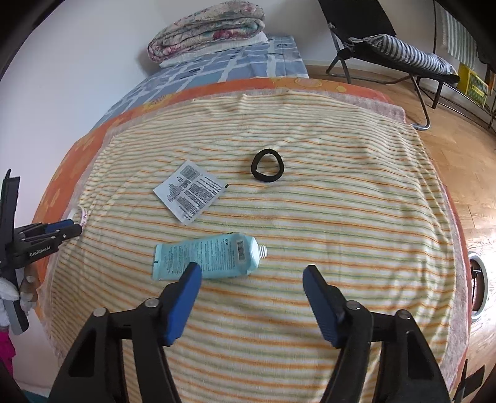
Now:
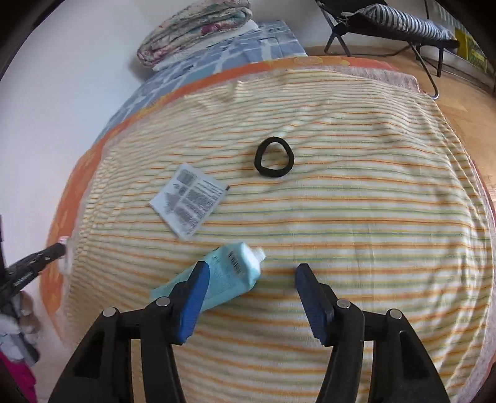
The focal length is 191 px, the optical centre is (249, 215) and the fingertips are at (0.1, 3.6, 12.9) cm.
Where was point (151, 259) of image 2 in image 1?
[150, 240]
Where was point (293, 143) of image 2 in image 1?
[284, 156]
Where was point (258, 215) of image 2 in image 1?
[250, 211]
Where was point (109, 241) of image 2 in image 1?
[107, 221]
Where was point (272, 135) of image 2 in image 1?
[268, 147]
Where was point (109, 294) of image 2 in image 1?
[103, 270]
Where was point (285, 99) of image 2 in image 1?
[283, 117]
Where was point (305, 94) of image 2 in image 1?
[300, 115]
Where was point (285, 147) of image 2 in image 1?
[278, 158]
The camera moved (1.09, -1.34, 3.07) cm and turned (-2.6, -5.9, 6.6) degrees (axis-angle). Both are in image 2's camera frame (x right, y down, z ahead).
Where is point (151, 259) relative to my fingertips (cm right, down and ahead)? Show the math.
Match in image 1: (150, 240)
Lens distortion: large, but it mostly cancels out here
With the camera's turn undone = (150, 240) rotated by (2.6, 5.9, -6.6) degrees = (177, 240)
Shift in x = 177 - 151 = 26 px
Pixels from centre = 177 - 249 = -72 px
Depth = (focal length * move right - pixels from centre * move ahead) / shift = (191 * 1.09 - (-72) * 3.07) / 26 = (208.19 - (-221.04)) / 26 = 429.23 / 26 = 16.5 cm
Right of the camera ~ -9.5 cm
Down from the camera ~ 4.3 cm
Offset = (right, down, depth) - fingertips = (-9.5, 4.3, 16.5) - (0.1, 3.6, 12.9) = (-9.6, 0.7, 3.6) cm
Between the fingers? no
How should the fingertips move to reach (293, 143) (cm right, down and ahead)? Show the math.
Match in image 1: (284, 156)
Lens distortion: small
With the camera's turn undone = (284, 156) rotated by (2.6, 5.9, -6.6) degrees = (298, 140)
Shift in x = 298 - 293 = 5 px, too small to triangulate
Depth by eye ~ 16.4 cm
Right of the camera ~ 4.0 cm
Down from the camera ~ -6.6 cm
Offset = (right, down, depth) - fingertips = (4.0, -6.6, 16.4) - (0.1, 3.6, 12.9) = (3.9, -10.2, 3.5) cm
Between the fingers? no
